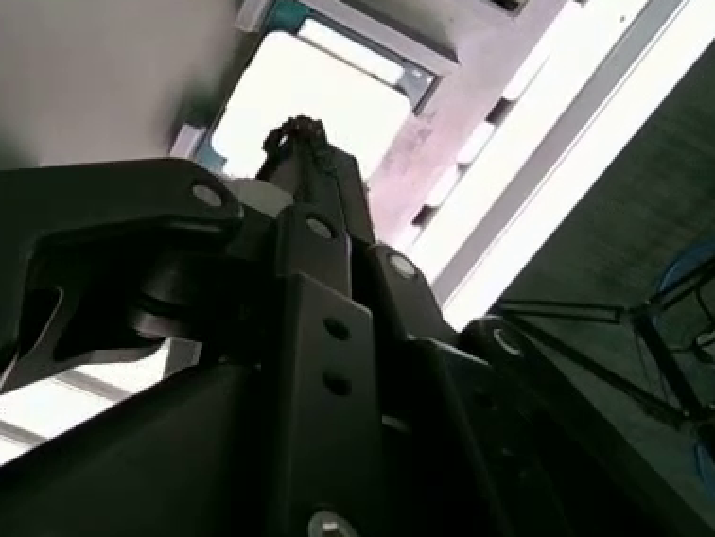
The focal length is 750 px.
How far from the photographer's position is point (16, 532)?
59 millimetres

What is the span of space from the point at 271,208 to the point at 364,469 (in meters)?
0.067

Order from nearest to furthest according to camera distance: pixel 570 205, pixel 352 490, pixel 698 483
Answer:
1. pixel 352 490
2. pixel 570 205
3. pixel 698 483

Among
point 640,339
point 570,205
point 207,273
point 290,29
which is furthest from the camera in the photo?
point 640,339

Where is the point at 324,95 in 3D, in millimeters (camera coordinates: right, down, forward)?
(-9, -45, 192)

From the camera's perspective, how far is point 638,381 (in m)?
1.366

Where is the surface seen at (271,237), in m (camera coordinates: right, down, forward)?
(-0.014, -0.005, 0.122)

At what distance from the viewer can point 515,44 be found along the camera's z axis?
20.3 centimetres

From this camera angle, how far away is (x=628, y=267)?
128.7cm

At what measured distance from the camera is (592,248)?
4.136 feet

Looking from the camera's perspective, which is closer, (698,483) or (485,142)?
(485,142)

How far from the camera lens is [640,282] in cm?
130.5

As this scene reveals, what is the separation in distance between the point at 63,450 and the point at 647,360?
1.233 m

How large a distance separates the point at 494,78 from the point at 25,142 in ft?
0.444

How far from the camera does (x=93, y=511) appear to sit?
65 mm

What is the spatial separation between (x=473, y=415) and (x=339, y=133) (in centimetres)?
11.8

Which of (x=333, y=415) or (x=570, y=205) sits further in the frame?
(x=570, y=205)

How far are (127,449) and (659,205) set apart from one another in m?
1.252

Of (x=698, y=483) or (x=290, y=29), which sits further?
(x=698, y=483)

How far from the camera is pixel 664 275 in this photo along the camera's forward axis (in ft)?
4.232

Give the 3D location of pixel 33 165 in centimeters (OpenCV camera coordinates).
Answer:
(-9.7, -3.1, 21.3)

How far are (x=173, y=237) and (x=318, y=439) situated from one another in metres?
0.041

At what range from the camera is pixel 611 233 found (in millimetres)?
1246
